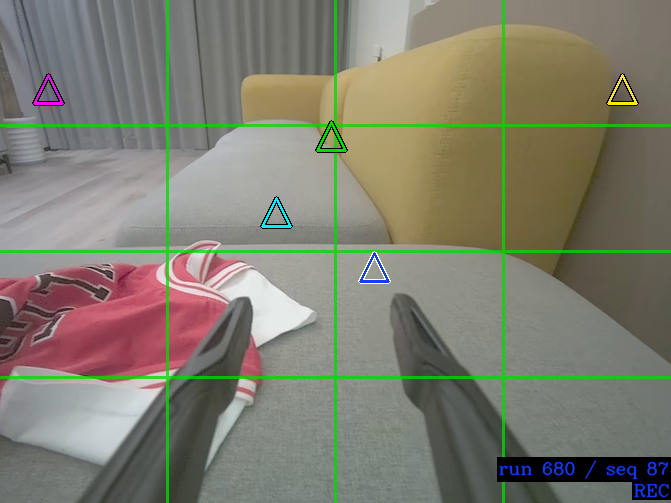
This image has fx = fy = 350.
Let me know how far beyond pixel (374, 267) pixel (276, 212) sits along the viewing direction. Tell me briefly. Roughly 27.9cm farther from the camera.
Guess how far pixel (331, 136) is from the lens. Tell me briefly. 182.3cm, roughly.
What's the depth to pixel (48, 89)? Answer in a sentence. That's 326.3cm.
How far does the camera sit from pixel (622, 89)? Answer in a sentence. The camera is 59.4cm from pixel (622, 89).
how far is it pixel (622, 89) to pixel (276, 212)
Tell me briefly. Around 63.4cm.
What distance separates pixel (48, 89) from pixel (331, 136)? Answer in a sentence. It comes to 328.9cm.
